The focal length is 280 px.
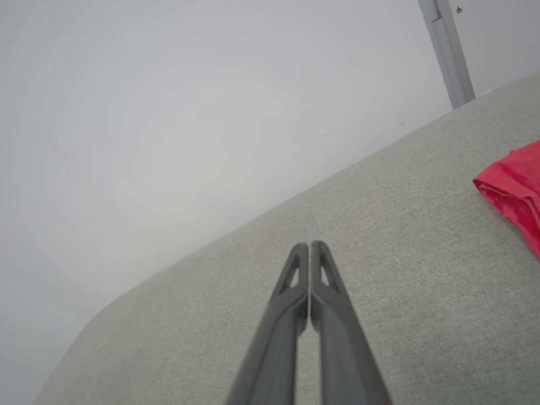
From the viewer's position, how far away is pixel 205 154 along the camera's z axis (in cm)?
56.6

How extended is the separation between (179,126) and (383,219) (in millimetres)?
416

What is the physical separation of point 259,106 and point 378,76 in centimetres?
23.6

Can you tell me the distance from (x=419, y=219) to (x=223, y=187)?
424 millimetres

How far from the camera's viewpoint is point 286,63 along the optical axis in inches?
19.74

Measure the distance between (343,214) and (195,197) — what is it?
368mm

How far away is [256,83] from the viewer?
1.687ft

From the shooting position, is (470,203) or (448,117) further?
(448,117)

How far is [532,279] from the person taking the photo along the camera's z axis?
0.16 metres

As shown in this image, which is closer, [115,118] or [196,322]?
[196,322]

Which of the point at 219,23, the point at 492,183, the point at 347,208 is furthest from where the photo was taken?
the point at 219,23

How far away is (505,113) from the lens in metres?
0.30

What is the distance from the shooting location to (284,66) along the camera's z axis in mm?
503

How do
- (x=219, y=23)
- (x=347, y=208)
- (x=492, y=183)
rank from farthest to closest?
(x=219, y=23)
(x=347, y=208)
(x=492, y=183)

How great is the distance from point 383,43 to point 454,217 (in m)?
0.40

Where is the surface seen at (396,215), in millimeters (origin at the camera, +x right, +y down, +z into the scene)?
(131, 13, 276)

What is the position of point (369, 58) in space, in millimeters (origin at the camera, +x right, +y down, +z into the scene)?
(184, -269, 496)

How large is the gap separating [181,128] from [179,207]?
0.553 feet

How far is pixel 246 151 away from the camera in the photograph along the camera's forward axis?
568 millimetres

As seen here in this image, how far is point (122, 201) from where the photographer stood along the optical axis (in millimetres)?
602

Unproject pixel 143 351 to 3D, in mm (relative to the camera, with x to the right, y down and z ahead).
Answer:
(-170, 202, 394)

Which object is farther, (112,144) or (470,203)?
(112,144)

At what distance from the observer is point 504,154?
0.25 metres
